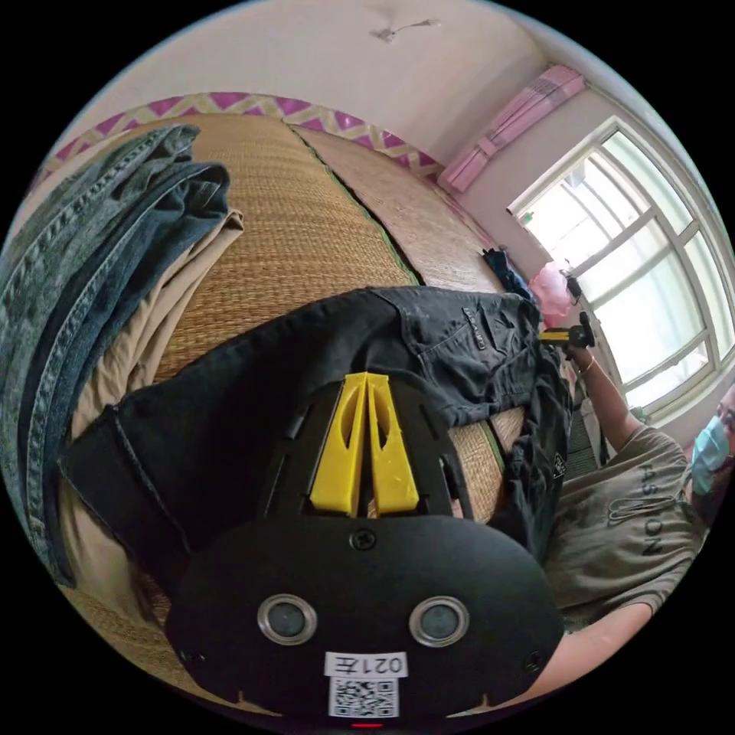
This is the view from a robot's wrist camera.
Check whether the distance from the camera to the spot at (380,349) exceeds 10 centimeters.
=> Yes
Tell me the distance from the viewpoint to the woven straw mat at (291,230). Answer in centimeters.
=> About 24.2 centimeters
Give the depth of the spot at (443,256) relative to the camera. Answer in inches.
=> About 19.6 inches
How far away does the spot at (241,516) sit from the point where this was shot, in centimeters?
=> About 10.3 centimeters
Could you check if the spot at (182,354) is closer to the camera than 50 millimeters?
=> No
